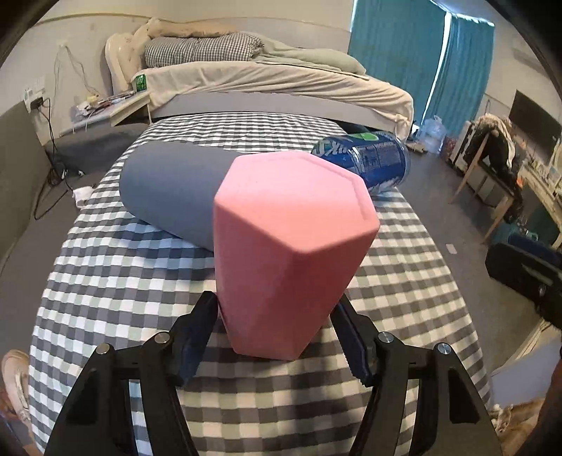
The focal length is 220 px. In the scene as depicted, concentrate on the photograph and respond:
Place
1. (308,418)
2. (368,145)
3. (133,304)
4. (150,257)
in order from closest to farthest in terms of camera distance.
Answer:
(308,418), (133,304), (150,257), (368,145)

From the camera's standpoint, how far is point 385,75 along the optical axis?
2029 mm

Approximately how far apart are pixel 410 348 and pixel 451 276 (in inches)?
6.12

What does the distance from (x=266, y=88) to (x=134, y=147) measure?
3.737 ft

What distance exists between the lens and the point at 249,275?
0.068 meters

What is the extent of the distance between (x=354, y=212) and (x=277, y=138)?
0.295 m

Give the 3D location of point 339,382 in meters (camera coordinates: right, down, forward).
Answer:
(0.040, 0.085, 0.104)

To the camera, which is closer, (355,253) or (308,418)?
(355,253)

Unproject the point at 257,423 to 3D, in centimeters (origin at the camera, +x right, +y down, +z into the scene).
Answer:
(-0.8, 10.0, 8.6)

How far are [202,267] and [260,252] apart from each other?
0.338 ft

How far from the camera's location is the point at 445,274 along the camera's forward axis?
16.2cm

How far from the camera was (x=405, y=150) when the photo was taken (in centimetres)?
19.6

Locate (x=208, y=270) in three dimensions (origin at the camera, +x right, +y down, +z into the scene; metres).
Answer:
(-0.046, 0.022, 0.150)

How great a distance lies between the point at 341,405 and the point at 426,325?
9.2cm

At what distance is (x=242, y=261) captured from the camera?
0.067 metres

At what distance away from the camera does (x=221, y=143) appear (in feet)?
0.932

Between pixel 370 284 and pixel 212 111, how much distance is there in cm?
138.3

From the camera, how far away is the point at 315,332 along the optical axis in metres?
0.093

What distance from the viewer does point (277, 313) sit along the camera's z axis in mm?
75

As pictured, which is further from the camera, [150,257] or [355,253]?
[150,257]

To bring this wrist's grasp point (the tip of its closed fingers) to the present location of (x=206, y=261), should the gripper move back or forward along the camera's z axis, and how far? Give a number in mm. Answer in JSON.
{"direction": "forward", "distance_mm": 24}

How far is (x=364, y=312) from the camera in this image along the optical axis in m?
0.137

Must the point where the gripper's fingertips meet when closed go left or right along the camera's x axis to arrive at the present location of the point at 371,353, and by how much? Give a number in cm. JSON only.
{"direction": "right", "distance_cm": 3.8}

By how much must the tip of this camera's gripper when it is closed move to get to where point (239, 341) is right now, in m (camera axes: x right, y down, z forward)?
(-0.017, 0.017, -0.029)

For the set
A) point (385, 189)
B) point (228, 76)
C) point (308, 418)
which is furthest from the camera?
point (228, 76)

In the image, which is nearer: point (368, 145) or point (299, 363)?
point (299, 363)

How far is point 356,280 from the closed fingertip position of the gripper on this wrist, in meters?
0.068
